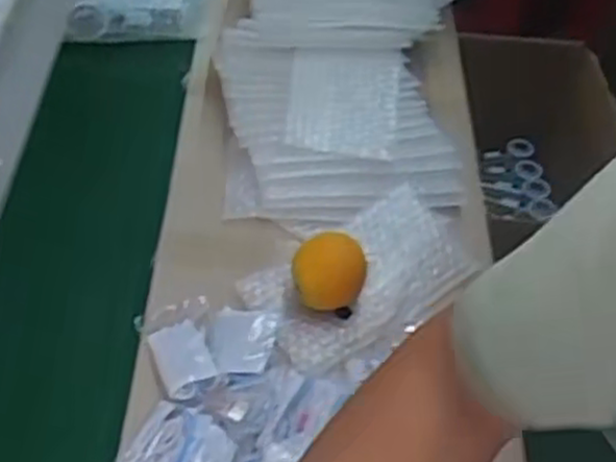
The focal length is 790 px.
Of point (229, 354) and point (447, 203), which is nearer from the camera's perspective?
point (229, 354)

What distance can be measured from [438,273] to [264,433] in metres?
0.251

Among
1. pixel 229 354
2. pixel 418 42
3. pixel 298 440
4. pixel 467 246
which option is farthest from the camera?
pixel 418 42

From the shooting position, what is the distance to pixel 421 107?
917 mm

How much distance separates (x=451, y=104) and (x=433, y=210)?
0.590 ft

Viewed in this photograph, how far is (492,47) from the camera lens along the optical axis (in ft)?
5.635

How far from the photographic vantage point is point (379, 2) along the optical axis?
0.949 metres

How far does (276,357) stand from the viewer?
2.333ft

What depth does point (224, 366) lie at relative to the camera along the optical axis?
2.272 feet

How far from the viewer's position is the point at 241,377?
27.18 inches

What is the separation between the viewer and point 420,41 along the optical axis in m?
0.962

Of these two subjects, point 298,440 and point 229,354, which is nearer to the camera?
point 298,440

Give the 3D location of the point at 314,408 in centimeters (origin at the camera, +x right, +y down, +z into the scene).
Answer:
(0.5, 15.0, 66.8)

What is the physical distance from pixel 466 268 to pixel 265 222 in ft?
0.690

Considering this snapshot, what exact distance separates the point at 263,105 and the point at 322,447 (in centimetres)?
50.5

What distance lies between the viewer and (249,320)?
0.741 meters

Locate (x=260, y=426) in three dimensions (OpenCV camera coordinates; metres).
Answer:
(-0.040, 0.164, 0.660)

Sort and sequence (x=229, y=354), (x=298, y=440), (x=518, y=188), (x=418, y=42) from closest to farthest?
(x=298, y=440) → (x=229, y=354) → (x=418, y=42) → (x=518, y=188)

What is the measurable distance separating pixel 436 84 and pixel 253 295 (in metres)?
0.372

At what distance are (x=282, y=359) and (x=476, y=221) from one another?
0.268m

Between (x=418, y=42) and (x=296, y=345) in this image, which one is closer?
(x=296, y=345)

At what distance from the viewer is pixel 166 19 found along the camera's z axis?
100.3 centimetres

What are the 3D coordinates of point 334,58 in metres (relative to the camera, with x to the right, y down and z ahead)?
(0.029, -0.197, 0.914)
